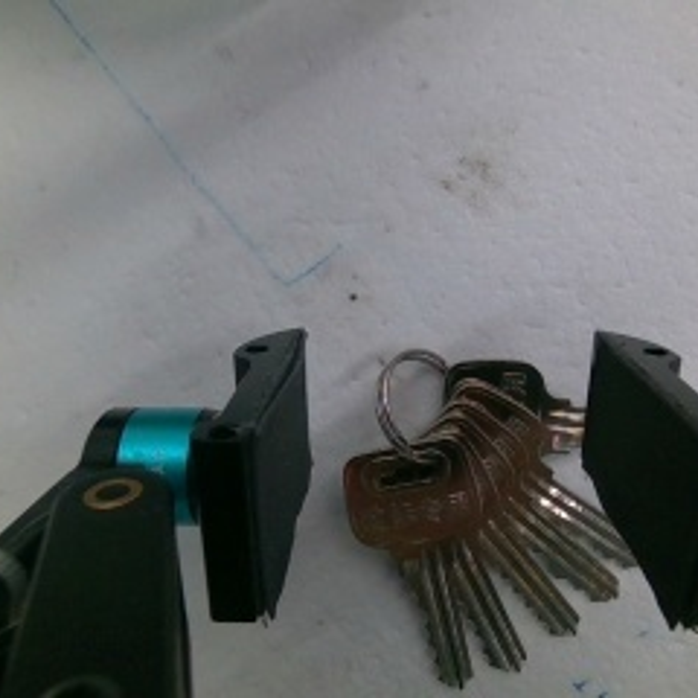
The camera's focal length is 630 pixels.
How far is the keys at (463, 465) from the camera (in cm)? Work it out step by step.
Physical size ~ 6.3 cm
Edge pixels: (398, 355), (564, 632)
Size in the image = sqrt((564 - 398)**2 + (632 - 355)**2) = 323 px
Distance from the camera = focal length * physical size / size in the image = 630 * 6.3 / 323 = 12.3 cm
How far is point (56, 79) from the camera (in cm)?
11.6
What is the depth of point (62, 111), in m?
0.116
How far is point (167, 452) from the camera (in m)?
0.076
